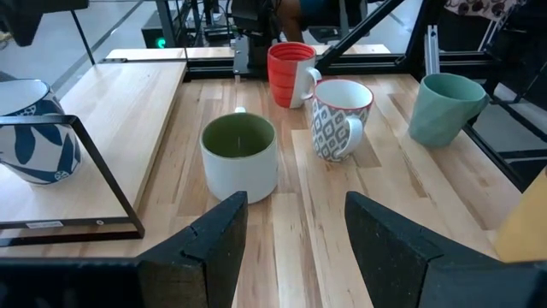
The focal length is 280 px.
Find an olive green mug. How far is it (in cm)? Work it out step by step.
Position in the image: (443, 115)
Opposite edges: (438, 146), (459, 75)
Size in the image = √((459 - 438)² + (146 - 75)²) = 74 px
Actual size ≈ 11.8 cm
Depth = focal length · actual size / size in the image = 280 · 11.8 / 74 = 44.6 cm
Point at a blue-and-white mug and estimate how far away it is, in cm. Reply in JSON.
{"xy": [40, 155], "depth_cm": 29.7}
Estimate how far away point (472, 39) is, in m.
2.395
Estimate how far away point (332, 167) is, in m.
0.429
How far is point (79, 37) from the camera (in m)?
2.960
